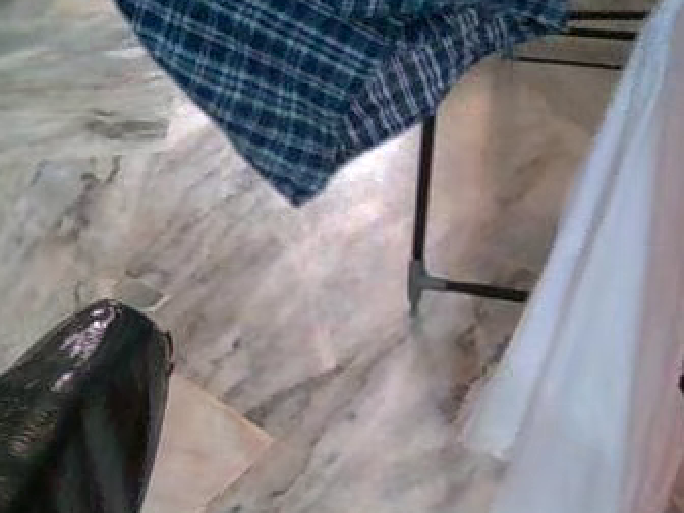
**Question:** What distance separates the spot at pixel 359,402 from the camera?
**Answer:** 1048mm

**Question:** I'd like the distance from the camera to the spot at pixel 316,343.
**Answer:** 1132mm

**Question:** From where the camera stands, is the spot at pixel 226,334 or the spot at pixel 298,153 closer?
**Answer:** the spot at pixel 298,153

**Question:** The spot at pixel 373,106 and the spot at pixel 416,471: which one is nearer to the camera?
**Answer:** the spot at pixel 373,106

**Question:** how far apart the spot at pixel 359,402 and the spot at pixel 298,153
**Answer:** 603mm

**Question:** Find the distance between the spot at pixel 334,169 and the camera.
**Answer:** 513mm

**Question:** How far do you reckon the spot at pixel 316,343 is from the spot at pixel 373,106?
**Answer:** 642mm

